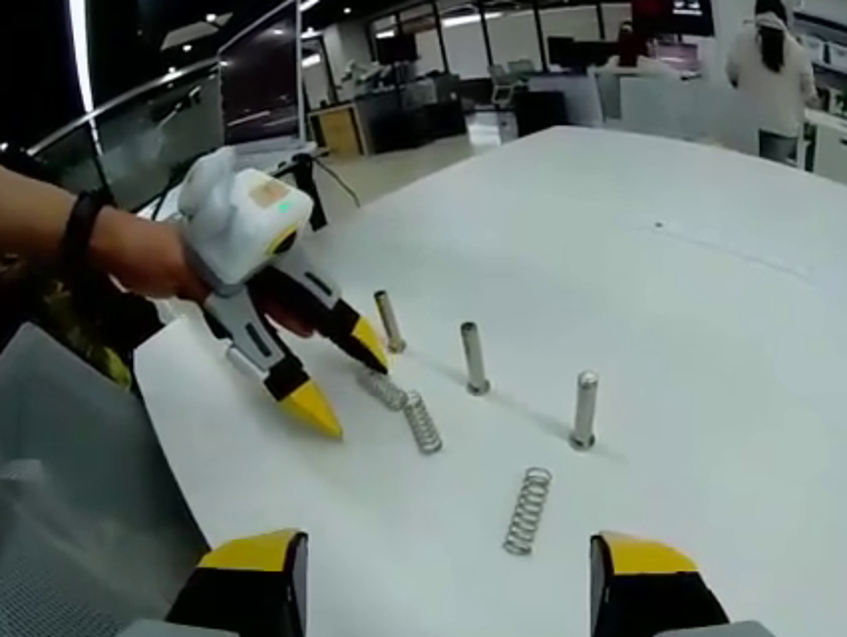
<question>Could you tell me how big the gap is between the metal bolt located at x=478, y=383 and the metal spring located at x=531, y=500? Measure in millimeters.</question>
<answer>approximately 84 millimetres</answer>
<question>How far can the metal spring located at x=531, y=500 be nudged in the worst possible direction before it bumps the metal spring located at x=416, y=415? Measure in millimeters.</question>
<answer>approximately 63 millimetres</answer>
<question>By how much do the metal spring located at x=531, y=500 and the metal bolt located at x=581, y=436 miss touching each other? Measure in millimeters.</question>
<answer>approximately 29 millimetres</answer>
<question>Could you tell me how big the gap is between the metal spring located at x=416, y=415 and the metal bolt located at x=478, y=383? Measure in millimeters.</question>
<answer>approximately 36 millimetres</answer>
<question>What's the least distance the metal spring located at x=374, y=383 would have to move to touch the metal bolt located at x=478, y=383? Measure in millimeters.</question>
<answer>approximately 48 millimetres</answer>
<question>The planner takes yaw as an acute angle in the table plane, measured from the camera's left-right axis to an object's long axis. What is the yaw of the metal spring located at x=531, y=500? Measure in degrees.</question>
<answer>approximately 65°</answer>
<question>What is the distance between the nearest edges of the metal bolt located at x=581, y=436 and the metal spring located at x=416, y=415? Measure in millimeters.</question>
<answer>approximately 84 millimetres</answer>
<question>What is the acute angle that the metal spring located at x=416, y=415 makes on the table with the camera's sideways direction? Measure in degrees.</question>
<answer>approximately 71°</answer>
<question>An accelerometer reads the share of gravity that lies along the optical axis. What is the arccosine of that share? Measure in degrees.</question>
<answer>approximately 56°</answer>
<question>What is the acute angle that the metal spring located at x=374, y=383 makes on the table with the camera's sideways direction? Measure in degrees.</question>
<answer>approximately 51°</answer>
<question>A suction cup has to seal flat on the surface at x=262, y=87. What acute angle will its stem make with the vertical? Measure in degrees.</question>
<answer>approximately 78°</answer>
